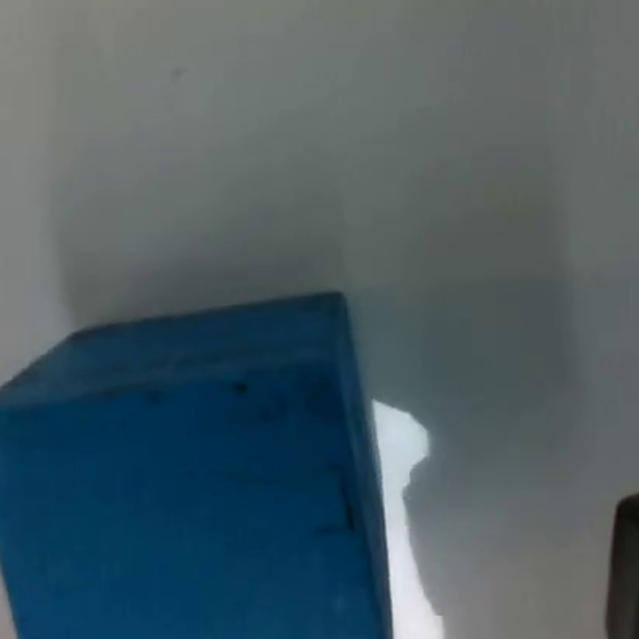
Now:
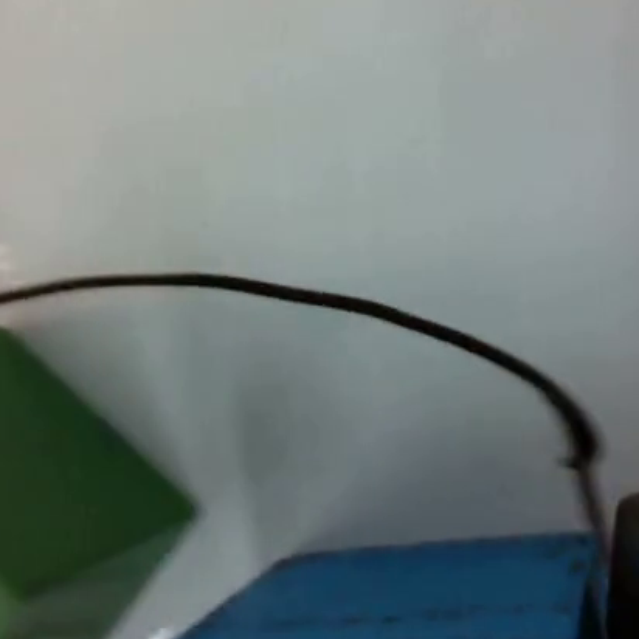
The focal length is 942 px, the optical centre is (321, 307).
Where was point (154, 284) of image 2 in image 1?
out of view
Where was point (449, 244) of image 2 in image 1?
out of view
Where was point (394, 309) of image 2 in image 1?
out of view
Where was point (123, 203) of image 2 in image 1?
out of view
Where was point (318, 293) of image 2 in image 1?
out of view
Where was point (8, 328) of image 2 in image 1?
out of view
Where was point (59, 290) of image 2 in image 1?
out of view
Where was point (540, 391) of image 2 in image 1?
out of view
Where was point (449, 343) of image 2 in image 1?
out of view
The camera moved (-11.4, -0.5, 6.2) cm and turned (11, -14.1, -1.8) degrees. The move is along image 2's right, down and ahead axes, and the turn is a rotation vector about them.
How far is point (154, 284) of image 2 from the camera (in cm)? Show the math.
In image 1: out of view, so can't triangulate
Depth ~ 16.3 cm
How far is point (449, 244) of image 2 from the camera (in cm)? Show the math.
In image 1: out of view, so can't triangulate
Depth ~ 14.6 cm
